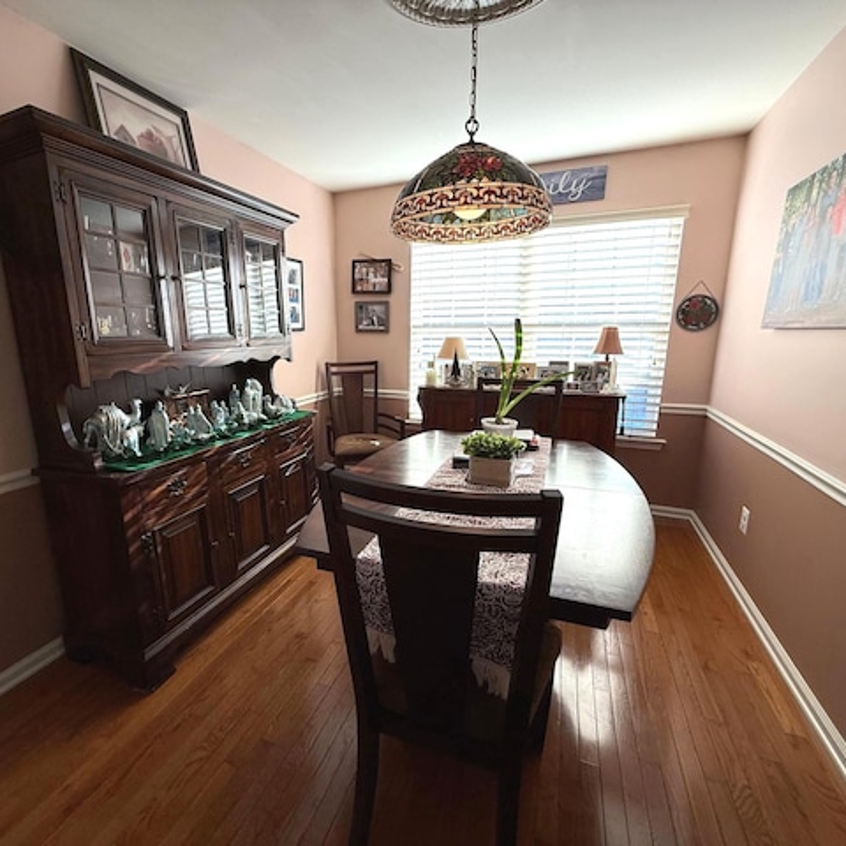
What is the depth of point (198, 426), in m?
2.082
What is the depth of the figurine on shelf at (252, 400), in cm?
250.2
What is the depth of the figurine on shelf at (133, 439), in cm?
175.9
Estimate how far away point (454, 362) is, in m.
3.412
